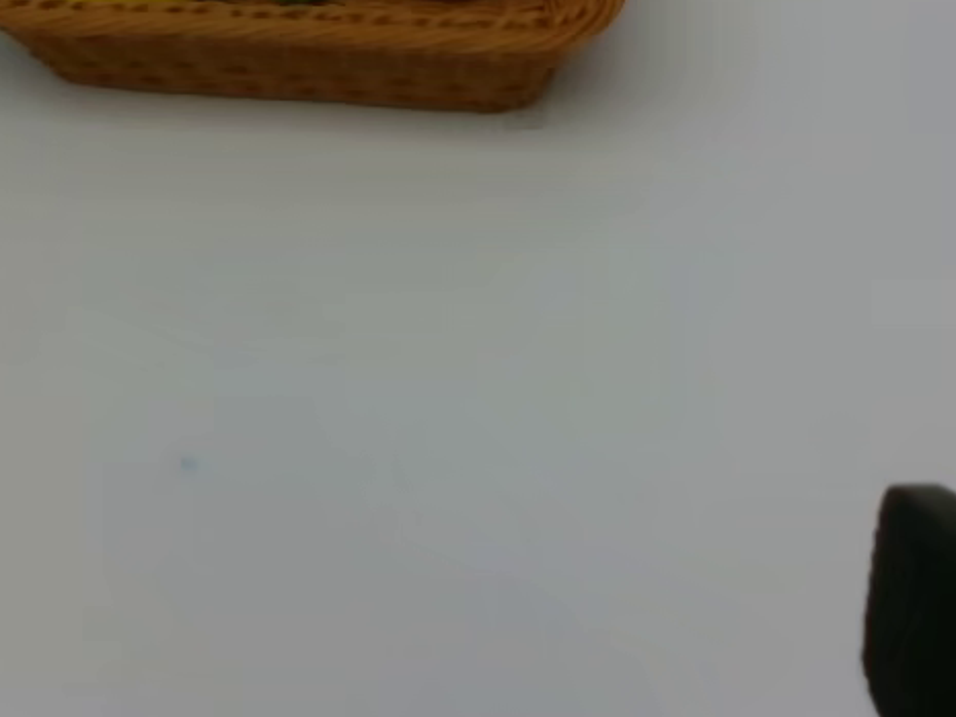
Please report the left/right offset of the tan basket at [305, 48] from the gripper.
left by 0.018 m

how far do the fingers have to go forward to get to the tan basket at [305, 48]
0.422 m

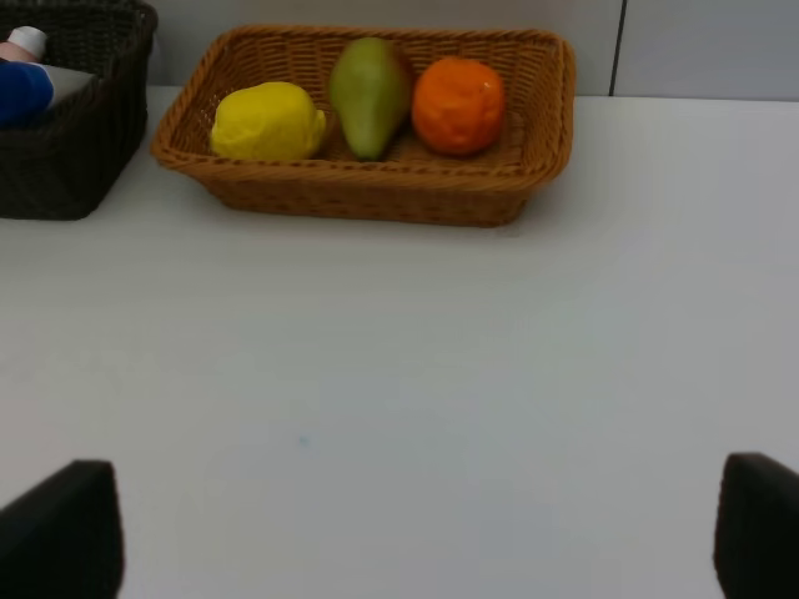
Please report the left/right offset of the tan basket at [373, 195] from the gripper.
left by 0.020 m

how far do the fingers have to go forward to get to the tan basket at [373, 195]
0.430 m

